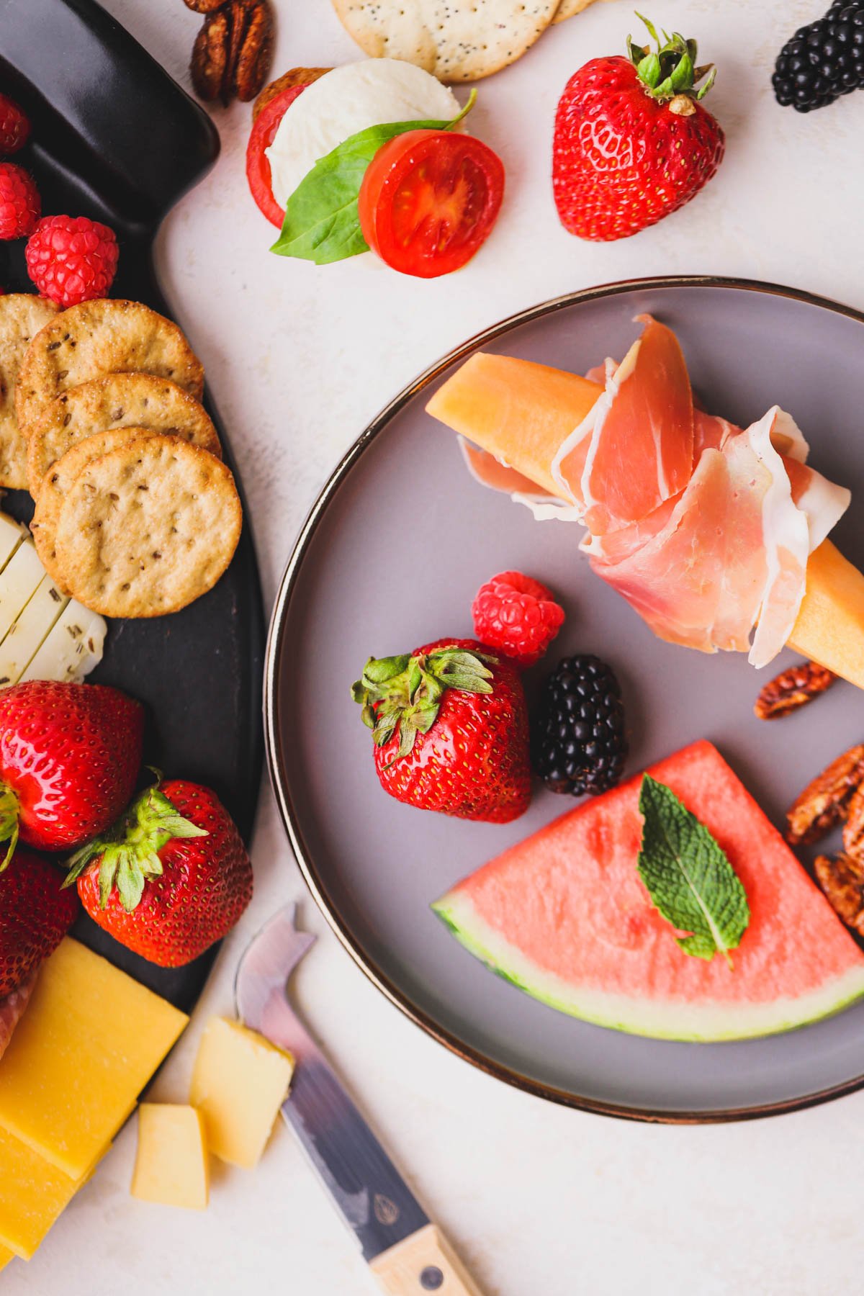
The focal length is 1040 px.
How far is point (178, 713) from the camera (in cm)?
26.2
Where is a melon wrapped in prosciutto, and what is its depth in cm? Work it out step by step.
Position in the image: (687, 505)
Edges: (591, 379), (795, 612)
Size in pixels = √((795 − 591)² + (612 − 379)²) = 310 px
Real size ≈ 7.0 cm
Distance = focal length × real size ÷ size in pixels = 1040 × 7.0 ÷ 310 = 23.5 cm
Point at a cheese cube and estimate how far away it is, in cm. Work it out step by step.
Position in the image: (238, 1089)
Edges: (236, 1022), (245, 1168)
Size in pixels = √((245 − 236)² + (1168 − 1022)²) = 146 px
Real size ≈ 3.8 cm
Distance = focal length × real size ÷ size in pixels = 1040 × 3.8 ÷ 146 = 27.1 cm
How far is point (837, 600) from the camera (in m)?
0.232
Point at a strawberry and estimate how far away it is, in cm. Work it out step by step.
Position in the image: (632, 139)
Edges: (583, 237), (684, 40)
Size in pixels = √((684 − 583)² + (237 − 40)²) = 221 px
Real size ≈ 4.9 cm
Distance = focal length × real size ÷ size in pixels = 1040 × 4.9 ÷ 221 = 23.1 cm
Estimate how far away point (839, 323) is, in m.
0.246
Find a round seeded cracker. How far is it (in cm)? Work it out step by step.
Position in the image: (110, 415)
Edges: (27, 435), (201, 405)
Size in pixels = √((201 − 27)² + (435 − 405)²) = 177 px
Real size ≈ 4.3 cm
Distance = focal length × real size ÷ size in pixels = 1040 × 4.3 ÷ 177 = 25.3 cm
